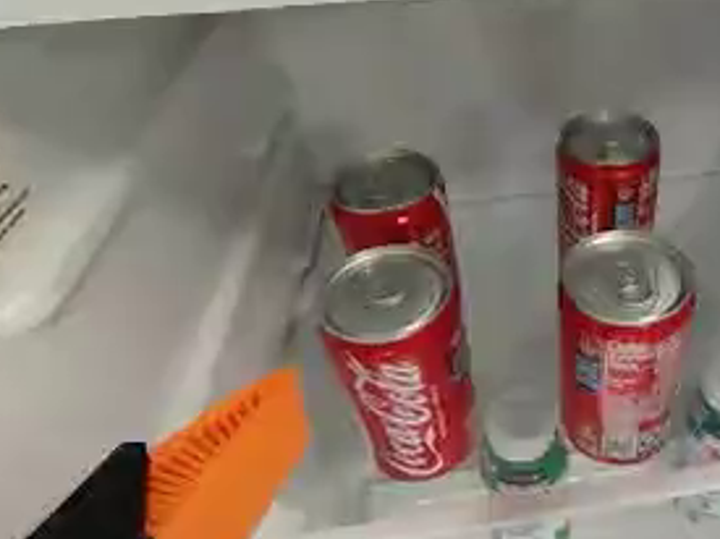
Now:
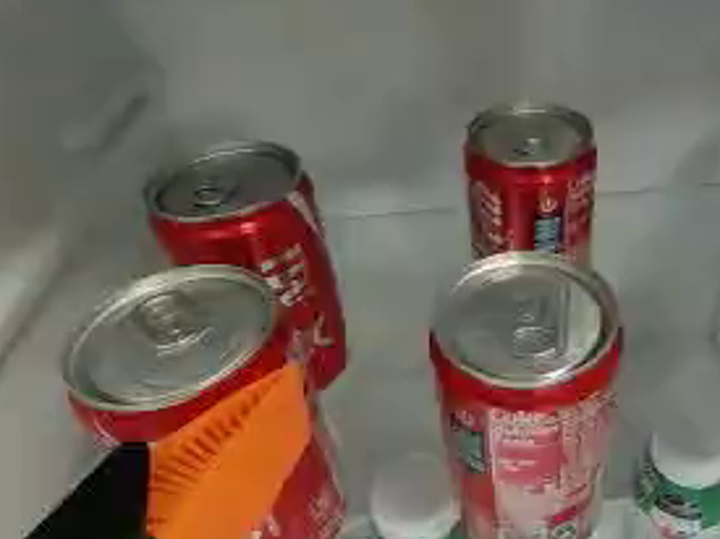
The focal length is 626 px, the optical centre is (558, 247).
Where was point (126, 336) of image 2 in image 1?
[350, 292]
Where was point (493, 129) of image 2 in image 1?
[579, 137]
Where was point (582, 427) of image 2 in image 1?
[669, 356]
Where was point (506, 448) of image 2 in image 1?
[616, 370]
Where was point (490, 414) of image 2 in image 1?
[606, 345]
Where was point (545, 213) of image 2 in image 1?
[623, 200]
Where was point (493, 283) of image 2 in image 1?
[601, 253]
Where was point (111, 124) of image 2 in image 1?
[273, 135]
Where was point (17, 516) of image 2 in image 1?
hidden
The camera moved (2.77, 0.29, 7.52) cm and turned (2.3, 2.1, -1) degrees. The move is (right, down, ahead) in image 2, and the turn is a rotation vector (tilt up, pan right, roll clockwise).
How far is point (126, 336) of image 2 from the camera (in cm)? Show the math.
Same point in image 1: (350, 292)
Lens distortion: small
Corrected for the turn = (350, 292) rotated by (-2.3, -2.1, 1) degrees = (322, 314)
Shift in x = 322 − 126 = 196 px
Pixels from centre = 322 − 558 = -236 px
Depth = (focal length × move right − pixels from centre × move ahead) ÷ shift = (626 × 2.77 − (-236) × 7.52) ÷ 196 = (1734.02 − (-1774.72)) ÷ 196 = 3508.74 ÷ 196 = 17.9 cm
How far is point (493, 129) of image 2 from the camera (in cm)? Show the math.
Same point in image 1: (579, 137)
Lens distortion: small
Corrected for the turn = (579, 137) rotated by (-2.3, -2.1, 1) degrees = (558, 163)
Shift in x = 558 − 493 = 65 px
Pixels from centre = 558 − 558 = 0 px
Depth = (focal length × move right − pixels from centre × move ahead) ÷ shift = (626 × 2.77 − 0 × 7.52) ÷ 65 = (1734.02 − 0) ÷ 65 = 1734.02 ÷ 65 = 26.7 cm
